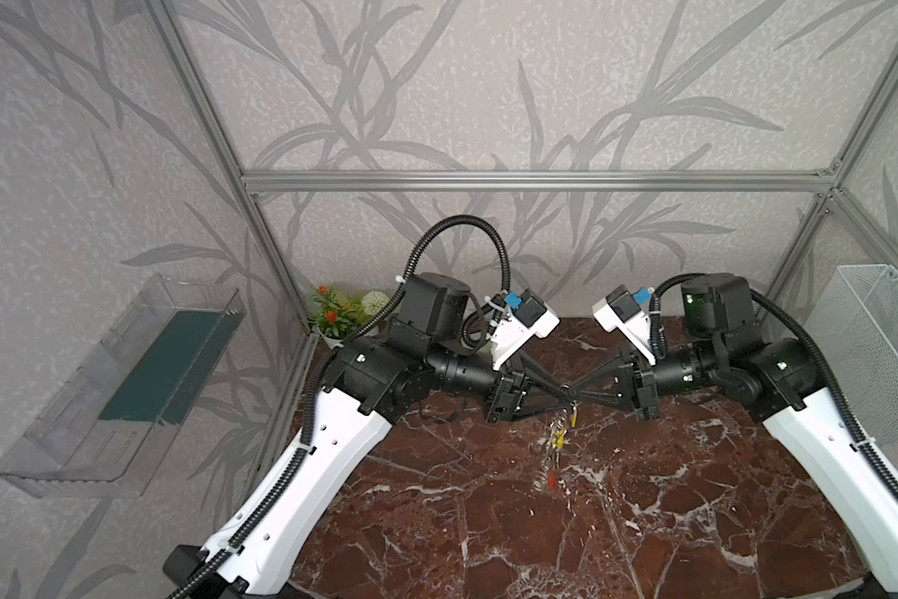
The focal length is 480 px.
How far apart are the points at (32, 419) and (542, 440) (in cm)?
78.1
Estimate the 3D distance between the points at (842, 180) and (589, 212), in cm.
49.6
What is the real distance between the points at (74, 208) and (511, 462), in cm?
78.3
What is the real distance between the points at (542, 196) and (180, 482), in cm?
86.9
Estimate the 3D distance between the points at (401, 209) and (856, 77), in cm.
87.9
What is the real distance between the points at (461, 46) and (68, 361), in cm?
74.0
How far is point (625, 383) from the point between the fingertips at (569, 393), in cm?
7.0
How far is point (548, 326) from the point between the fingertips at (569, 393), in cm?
10.4
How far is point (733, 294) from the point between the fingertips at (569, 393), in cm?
21.5
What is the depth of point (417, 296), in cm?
48.8
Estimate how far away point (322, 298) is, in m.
1.025
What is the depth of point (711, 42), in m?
0.798
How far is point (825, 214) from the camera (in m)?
0.994
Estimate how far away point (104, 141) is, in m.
0.668
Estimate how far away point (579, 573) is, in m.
0.840
